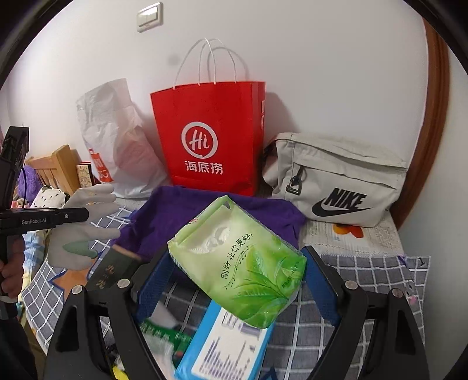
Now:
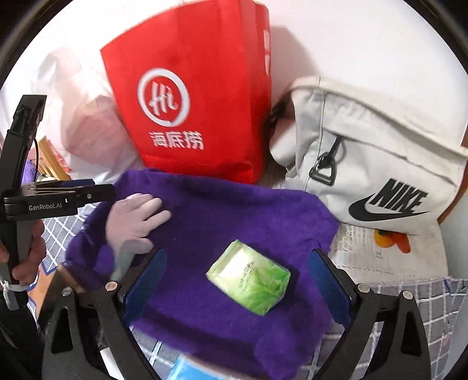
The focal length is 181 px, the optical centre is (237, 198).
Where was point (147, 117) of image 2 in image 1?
[185, 151]
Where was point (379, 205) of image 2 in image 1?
[330, 204]
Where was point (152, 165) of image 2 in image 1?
[179, 183]
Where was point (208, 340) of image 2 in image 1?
hidden
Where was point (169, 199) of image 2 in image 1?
[196, 206]
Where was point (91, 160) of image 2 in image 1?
[133, 175]
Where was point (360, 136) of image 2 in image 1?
[313, 165]
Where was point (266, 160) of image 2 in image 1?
[259, 181]
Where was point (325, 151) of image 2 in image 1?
[295, 175]
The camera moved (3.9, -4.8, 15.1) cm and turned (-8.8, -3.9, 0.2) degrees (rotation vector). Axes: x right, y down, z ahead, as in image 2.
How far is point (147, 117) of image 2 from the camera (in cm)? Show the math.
Match in image 1: (185, 151)
Lens distortion: too large to triangulate
Depth ≈ 22.3 cm
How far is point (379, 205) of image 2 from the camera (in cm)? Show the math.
Match in image 1: (330, 204)
Lens distortion: too large to triangulate
Depth ≈ 17.5 cm
